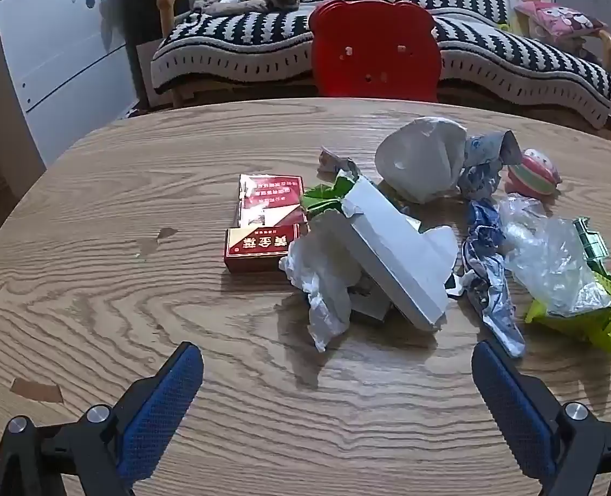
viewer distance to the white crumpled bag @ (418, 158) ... 25.4 cm
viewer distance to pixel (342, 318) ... 20.6 cm
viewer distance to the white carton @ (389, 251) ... 18.8 cm
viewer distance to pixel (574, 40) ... 78.6 cm
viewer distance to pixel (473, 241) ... 22.3 cm
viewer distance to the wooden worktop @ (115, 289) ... 24.6 cm
